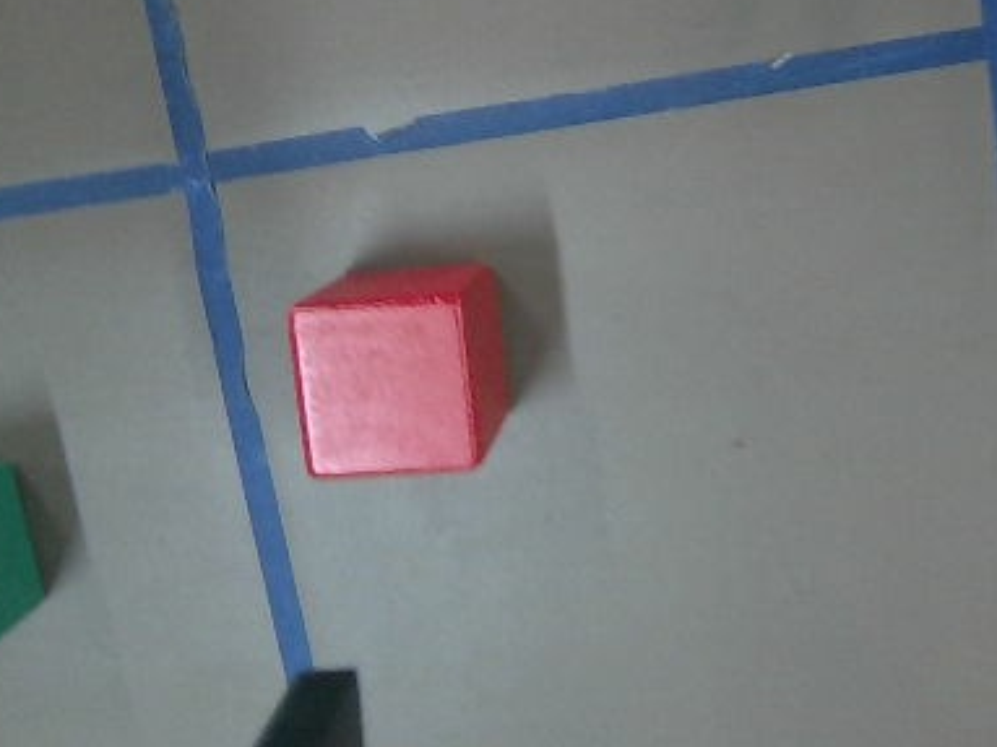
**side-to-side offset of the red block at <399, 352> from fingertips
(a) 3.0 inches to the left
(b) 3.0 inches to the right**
(a) 3.0 inches to the left

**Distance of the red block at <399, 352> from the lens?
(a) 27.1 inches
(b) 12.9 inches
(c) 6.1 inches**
(b) 12.9 inches

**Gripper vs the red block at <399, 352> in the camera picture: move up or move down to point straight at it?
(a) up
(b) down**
(a) up

